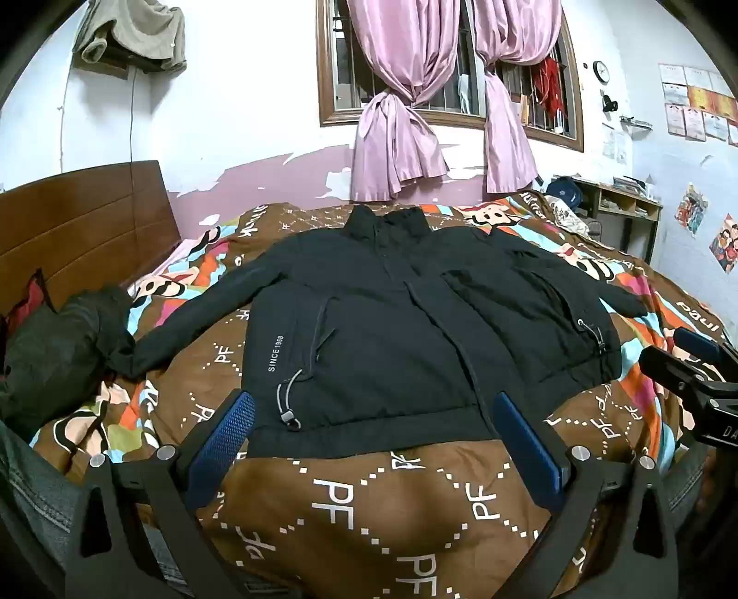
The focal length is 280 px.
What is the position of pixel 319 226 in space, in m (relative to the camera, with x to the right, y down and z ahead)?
(-0.189, -0.316, 1.008)

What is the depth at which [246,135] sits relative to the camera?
110.6 centimetres

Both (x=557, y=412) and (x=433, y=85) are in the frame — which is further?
(x=433, y=85)

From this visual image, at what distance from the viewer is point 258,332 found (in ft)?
1.05

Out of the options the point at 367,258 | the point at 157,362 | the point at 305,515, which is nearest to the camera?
the point at 305,515

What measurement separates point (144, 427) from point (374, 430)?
29.9 centimetres

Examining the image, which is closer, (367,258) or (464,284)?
(464,284)

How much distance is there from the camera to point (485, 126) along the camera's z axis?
1.23m

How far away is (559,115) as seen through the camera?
1260mm

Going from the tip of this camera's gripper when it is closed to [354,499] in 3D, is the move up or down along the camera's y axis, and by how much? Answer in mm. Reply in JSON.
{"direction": "down", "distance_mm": 83}

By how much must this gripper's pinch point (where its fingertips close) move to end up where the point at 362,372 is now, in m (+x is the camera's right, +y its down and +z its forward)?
(-0.007, 0.021, 0.121)

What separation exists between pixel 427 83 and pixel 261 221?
3.570ft

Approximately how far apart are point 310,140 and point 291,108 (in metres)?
0.21

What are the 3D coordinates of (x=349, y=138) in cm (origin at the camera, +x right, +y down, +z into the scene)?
(-10.5, -85.6, 121.2)

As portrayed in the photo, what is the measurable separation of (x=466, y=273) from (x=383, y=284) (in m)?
0.14

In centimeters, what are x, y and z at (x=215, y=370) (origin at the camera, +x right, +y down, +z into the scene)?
(-19.7, 7.5, 31.6)

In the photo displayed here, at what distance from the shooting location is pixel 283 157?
3.953 ft

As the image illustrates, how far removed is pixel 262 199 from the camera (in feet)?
4.21

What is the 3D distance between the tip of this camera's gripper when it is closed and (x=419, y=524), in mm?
102

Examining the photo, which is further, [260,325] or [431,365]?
[260,325]

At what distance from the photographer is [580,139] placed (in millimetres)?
1301

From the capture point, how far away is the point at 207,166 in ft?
3.72

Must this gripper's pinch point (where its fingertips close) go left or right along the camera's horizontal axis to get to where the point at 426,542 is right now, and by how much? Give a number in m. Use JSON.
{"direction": "right", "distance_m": 0.034}

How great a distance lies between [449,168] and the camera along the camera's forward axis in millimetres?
1348

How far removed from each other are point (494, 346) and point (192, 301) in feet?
1.82

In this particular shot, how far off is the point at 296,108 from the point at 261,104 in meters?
0.18

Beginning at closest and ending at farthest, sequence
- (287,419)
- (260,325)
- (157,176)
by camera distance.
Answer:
(287,419) → (260,325) → (157,176)
